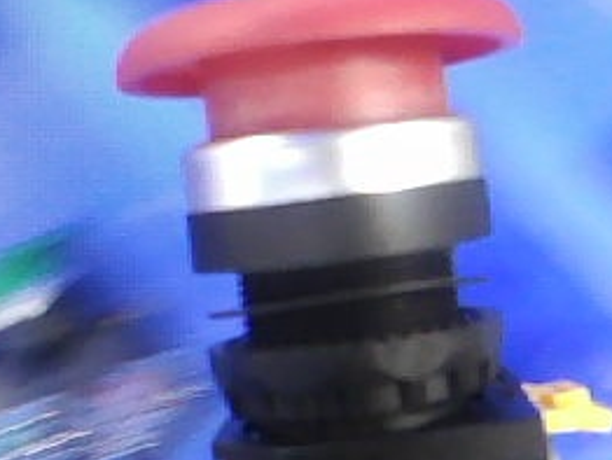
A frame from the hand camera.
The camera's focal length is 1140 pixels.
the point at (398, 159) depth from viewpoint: 10 centimeters
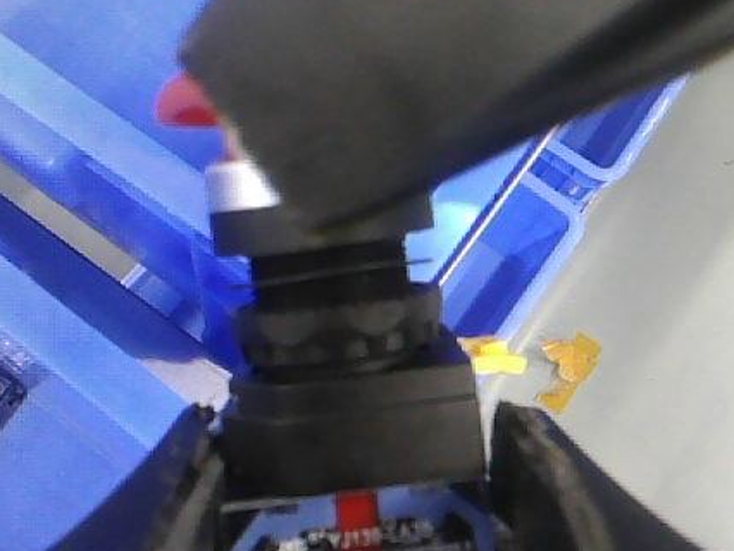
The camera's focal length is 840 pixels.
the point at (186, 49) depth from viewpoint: 8 centimeters
